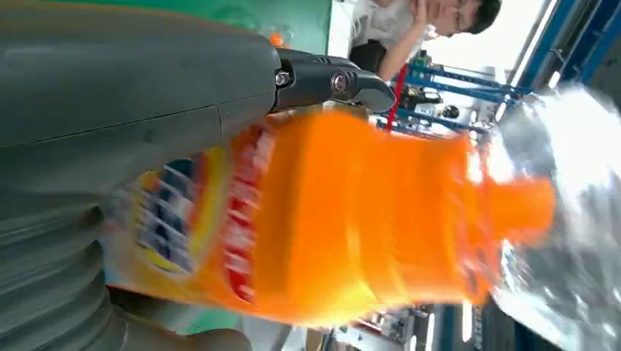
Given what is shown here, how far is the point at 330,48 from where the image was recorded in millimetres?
894

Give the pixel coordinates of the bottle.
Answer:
[352,220]
